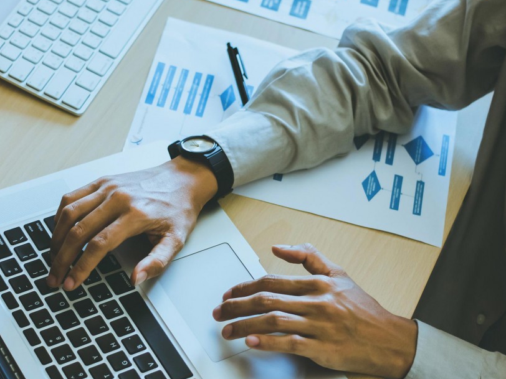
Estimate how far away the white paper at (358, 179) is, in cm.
81.1
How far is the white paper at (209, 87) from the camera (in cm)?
88.1
